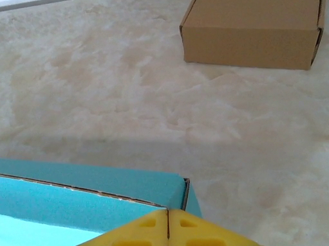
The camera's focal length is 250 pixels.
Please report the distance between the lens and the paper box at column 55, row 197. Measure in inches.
About 4 in
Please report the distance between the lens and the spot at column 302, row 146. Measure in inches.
About 9 in
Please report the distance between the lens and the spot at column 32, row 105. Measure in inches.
About 15 in
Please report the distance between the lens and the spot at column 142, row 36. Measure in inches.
About 16 in
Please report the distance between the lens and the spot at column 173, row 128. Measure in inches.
About 11 in
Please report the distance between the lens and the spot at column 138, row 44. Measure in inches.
About 16 in
